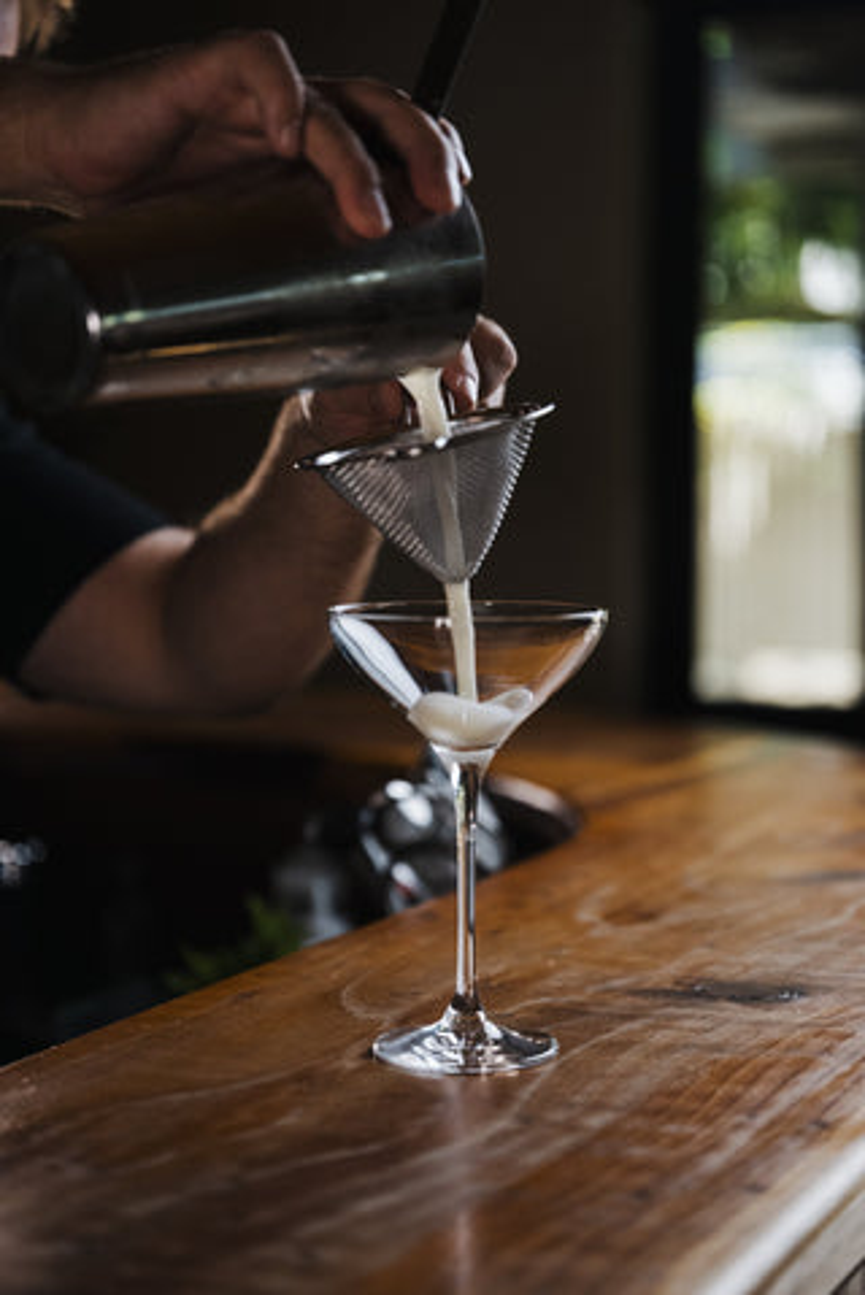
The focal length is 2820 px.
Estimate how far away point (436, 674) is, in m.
1.053
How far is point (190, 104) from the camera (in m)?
1.037
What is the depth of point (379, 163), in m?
1.010
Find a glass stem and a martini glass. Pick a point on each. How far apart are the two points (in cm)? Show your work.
Glass stem: at (466, 880), depth ≈ 106.2 cm
Martini glass: at (466, 758), depth ≈ 107.0 cm
Offset in the image plane ≈ 4.5 cm
Depth offset = 107.0 - 106.2 = 0.8 cm
Straight-line distance = √(offset in the image plane² + depth offset²) = √(4.5² + 0.8²) = 4.6 cm
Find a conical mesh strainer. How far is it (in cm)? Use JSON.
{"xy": [436, 485], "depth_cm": 105.0}
